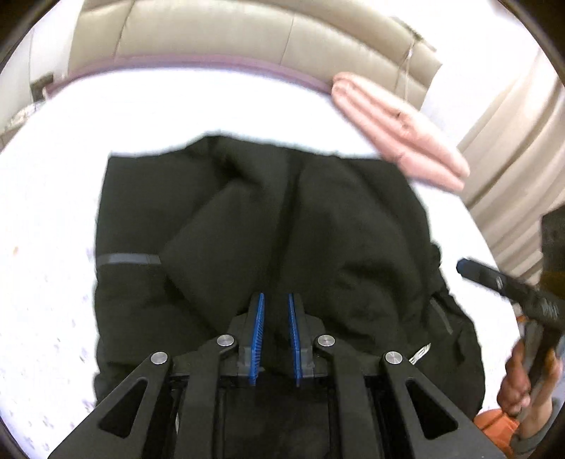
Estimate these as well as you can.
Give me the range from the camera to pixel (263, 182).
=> Approx. 17.8 centimetres.
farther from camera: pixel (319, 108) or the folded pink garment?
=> Pixel (319, 108).
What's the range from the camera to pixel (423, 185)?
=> Approx. 64.5 centimetres.
